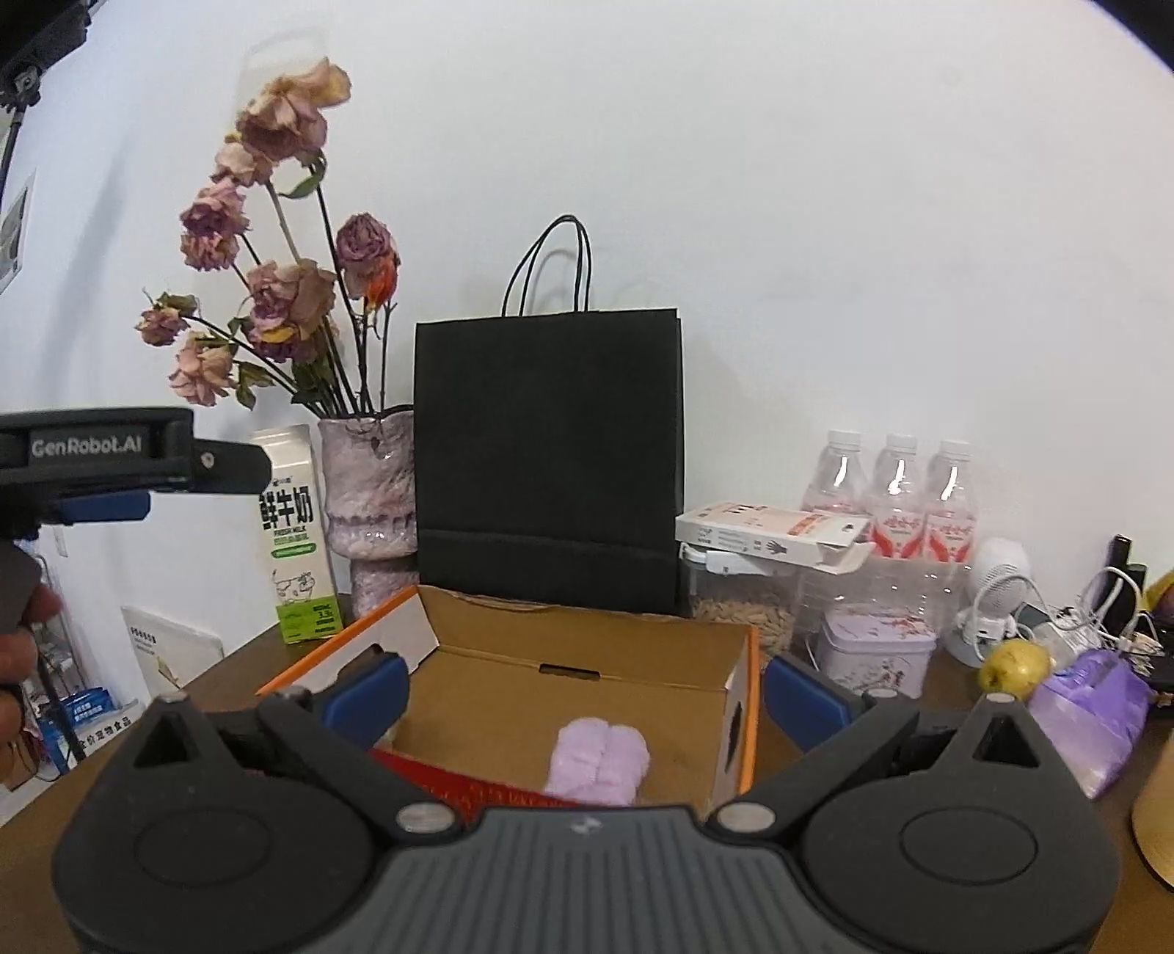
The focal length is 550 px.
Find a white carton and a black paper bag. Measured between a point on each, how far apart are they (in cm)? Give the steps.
White carton: at (291, 505), depth: about 50.8 cm
Black paper bag: at (548, 422), depth: about 46.2 cm
Difference in the image plane: about 28.2 cm
Depth difference = 50.8 - 46.2 = 4.6 cm
Total distance = sqrt(difference in the image plane^2 + depth difference^2) = sqrt(28.2^2 + 4.6^2) = 28.6 cm
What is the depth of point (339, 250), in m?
0.38
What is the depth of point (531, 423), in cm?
46.7
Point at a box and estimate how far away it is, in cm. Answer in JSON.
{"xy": [825, 541], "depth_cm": 39.8}
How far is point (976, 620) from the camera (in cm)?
46.4
